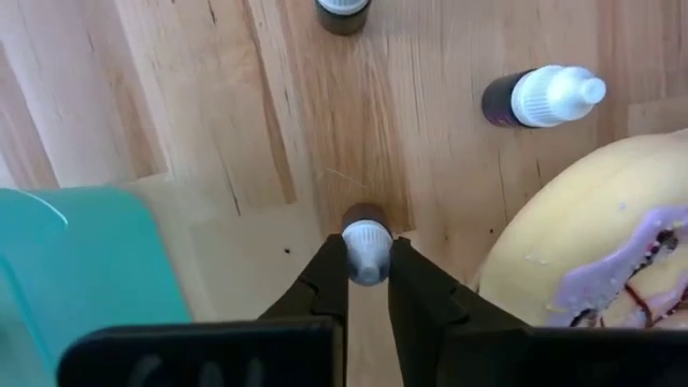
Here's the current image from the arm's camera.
1. Checking: how far is the teal tray seen at x=74, y=268 from pixel x=51, y=232? (in inches)
Around 0.5 inches, point to point.
2. Pixel x=259, y=67 and the teal tray seen at x=74, y=268: which of them is farther from the lens?
Pixel x=259, y=67 is more distant.
3. depth from camera for pixel x=285, y=163
(in inches)
It's about 5.3 inches away.
4. Work out how far the yellow donut seen at x=582, y=247 is from the camera's viewpoint. (in inches)
The camera is 3.3 inches from the yellow donut seen at x=582, y=247.
